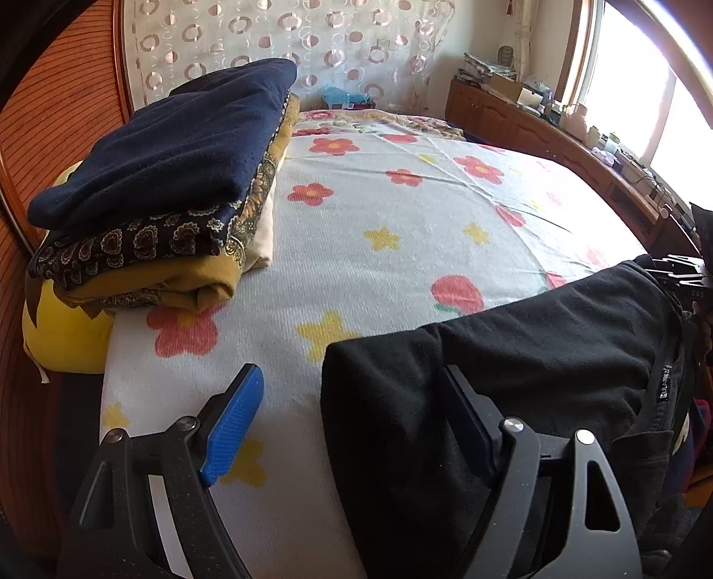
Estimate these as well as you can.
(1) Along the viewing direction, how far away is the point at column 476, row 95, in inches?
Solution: The depth is 54.2 in.
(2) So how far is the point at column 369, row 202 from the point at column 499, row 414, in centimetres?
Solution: About 17.4 cm apart.
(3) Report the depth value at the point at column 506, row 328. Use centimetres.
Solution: Its depth is about 13.2 cm.
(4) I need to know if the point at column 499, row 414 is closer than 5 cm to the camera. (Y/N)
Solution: N
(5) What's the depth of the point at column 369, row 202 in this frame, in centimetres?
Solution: About 20.3 cm.
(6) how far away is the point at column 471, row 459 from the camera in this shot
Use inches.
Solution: About 2.8 in from the camera.
